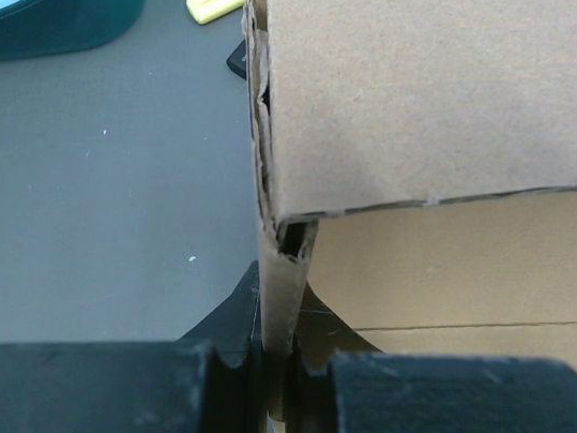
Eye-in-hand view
### The point at [150, 149] is how far from the camera? Give it in cm.
26.3

### The point at [574, 63] is how far from the camera? Give it in cm.
7.6

### The point at [81, 179] is how far from the camera? Give it in cm.
25.8

### The point at [123, 168] is how far from the camera? Give it in cm.
25.9

### The point at [434, 304] is how far from the camera? Give it in cm.
20.0

### The point at [305, 316] is how far from the camera? Give it in cm.
9.4

### Does the point at [451, 79] fall at a range of less than 13 centimeters from the camera?
Yep.

